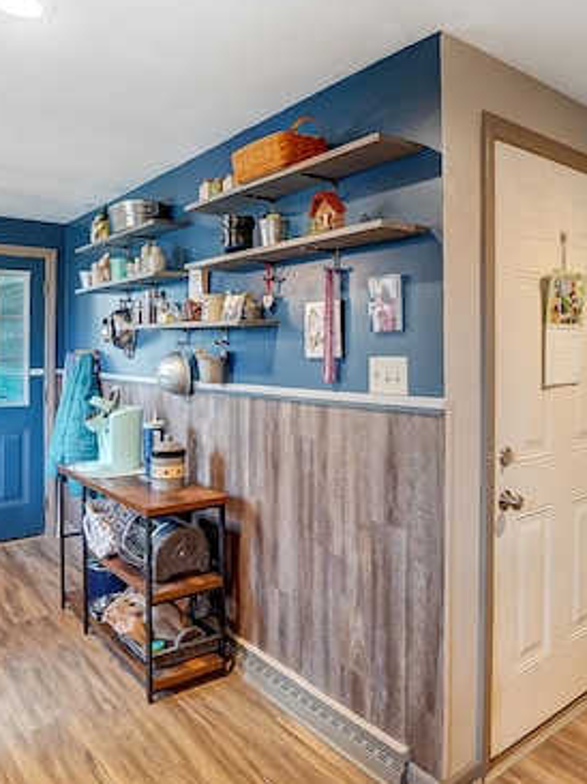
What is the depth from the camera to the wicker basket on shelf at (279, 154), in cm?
226.0
